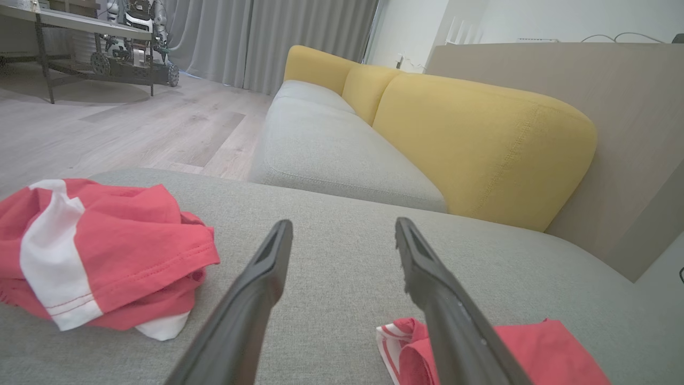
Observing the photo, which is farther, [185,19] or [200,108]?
[185,19]

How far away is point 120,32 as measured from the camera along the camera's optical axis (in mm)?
1501

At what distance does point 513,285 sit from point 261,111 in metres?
2.65

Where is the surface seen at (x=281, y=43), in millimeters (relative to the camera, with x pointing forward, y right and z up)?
(3289, -768, 2056)

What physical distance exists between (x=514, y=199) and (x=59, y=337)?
2.907 ft

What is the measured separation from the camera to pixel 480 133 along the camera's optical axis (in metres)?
0.76

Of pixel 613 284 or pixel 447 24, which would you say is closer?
pixel 613 284

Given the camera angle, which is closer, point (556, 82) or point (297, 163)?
point (297, 163)

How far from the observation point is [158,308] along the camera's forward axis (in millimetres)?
185

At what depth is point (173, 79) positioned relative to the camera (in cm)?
248.7

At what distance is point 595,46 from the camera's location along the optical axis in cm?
76.3

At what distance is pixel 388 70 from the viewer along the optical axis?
173.4 cm

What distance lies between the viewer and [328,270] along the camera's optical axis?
29.7 cm

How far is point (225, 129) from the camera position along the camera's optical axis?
180.5cm

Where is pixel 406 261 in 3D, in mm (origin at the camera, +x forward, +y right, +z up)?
(87, 22, -19)

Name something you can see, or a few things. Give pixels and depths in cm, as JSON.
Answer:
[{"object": "wooden floor", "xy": [134, 129], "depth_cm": 141.1}, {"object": "yellow backrest", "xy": [481, 145], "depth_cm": 74.9}]

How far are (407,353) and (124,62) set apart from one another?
3084 mm
